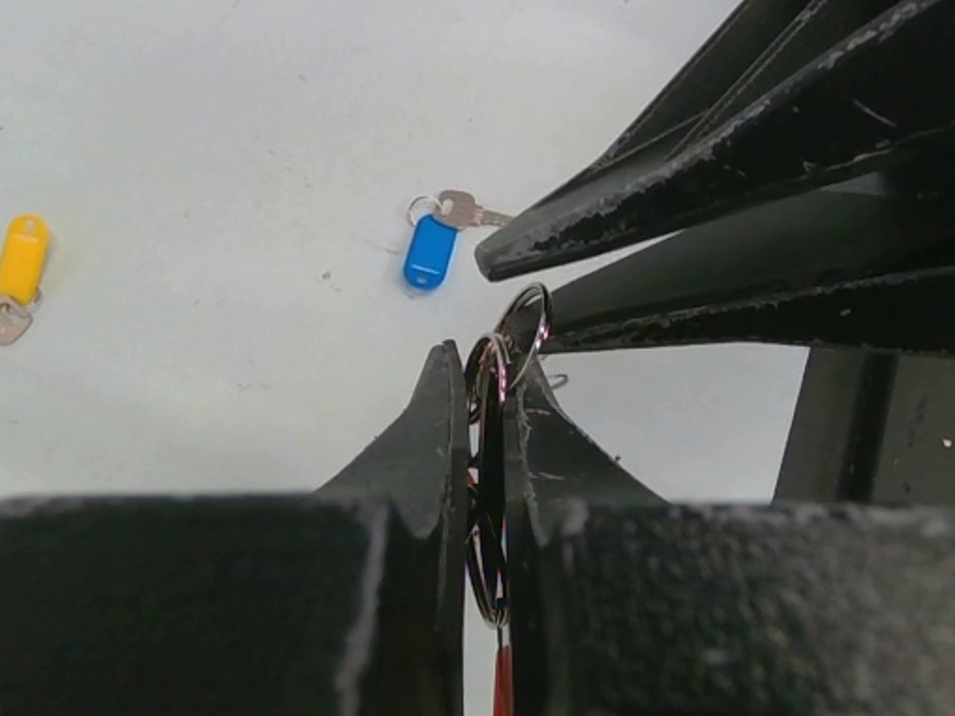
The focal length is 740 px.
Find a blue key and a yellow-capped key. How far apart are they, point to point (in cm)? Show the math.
Blue key: at (430, 246), depth ≈ 38.8 cm
Yellow-capped key: at (23, 259), depth ≈ 37.0 cm
Difference across the image ≈ 20.7 cm
Depth difference = 38.8 - 37.0 = 1.8 cm
Distance = √(difference across the image² + depth difference²) = √(20.7² + 1.8²) = 20.8 cm
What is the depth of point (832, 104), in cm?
9.1
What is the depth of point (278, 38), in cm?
45.3
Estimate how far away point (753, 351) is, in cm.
37.7
